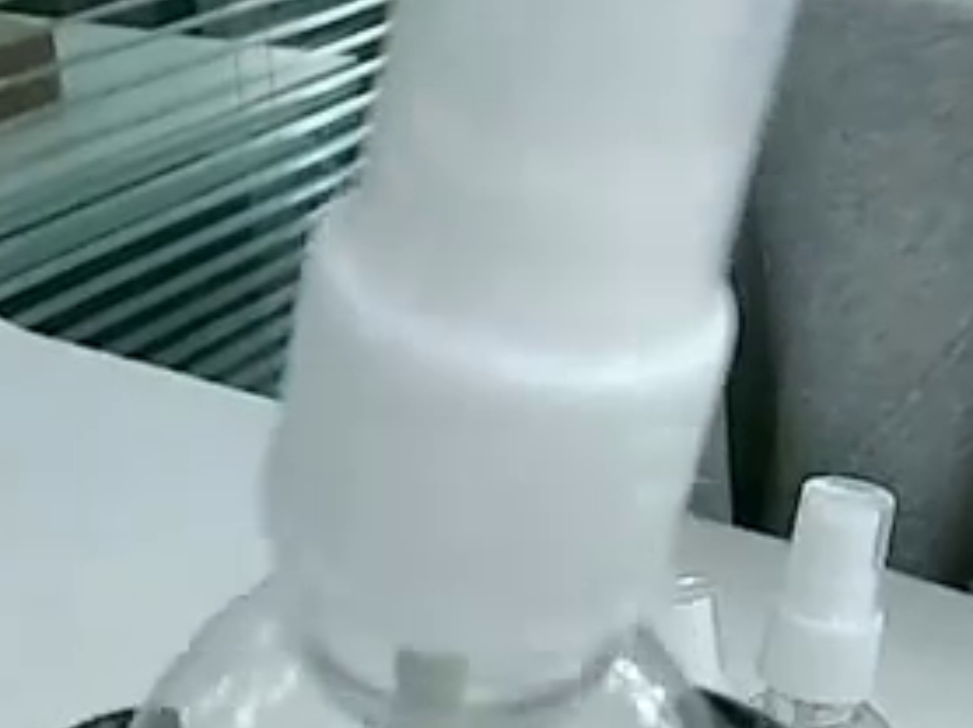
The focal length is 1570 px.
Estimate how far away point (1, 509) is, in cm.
61.4
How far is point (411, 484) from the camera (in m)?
0.09
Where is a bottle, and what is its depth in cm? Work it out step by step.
Pixel: (820, 649)
Edge pixels: (766, 647), (881, 643)
Size in the image = sqrt((881 - 766)^2 + (647 - 643)^2) = 115 px
Actual size ≈ 2.2 cm
Distance = focal length * actual size / size in the image = 1570 * 2.2 / 115 = 30.0 cm
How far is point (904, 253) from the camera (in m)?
0.52
